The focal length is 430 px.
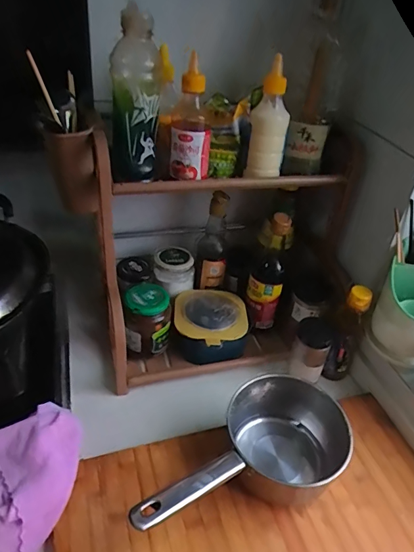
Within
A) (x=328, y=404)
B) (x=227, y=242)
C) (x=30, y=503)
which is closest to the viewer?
(x=30, y=503)

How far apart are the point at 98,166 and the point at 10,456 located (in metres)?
0.373

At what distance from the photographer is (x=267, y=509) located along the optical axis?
51.5cm

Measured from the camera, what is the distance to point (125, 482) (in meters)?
0.529

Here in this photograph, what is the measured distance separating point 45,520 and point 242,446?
0.832 feet

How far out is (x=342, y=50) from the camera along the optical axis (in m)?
0.636

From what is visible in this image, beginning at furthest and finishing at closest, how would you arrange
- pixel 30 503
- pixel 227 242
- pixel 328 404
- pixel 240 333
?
pixel 227 242, pixel 240 333, pixel 328 404, pixel 30 503

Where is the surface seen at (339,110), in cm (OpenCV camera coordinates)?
(20.2, -25.3, 64.6)

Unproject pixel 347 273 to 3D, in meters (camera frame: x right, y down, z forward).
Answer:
(0.240, -0.005, 0.730)

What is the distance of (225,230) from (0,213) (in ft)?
1.165

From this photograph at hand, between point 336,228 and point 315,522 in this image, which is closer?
point 315,522

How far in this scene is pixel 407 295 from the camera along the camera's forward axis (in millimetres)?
620

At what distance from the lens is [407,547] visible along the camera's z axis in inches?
20.36

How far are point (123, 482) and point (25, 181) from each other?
0.503 m

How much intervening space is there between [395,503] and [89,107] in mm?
684

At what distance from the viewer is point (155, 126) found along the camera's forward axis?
58.7 cm

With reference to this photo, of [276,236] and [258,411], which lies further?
[276,236]

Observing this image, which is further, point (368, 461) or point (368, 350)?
point (368, 350)

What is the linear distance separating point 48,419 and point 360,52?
682 millimetres

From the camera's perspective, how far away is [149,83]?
22.26 inches

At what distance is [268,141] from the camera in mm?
616

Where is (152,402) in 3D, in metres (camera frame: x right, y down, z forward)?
(-0.081, 0.187, 0.643)

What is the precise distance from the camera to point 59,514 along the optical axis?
48.6 centimetres
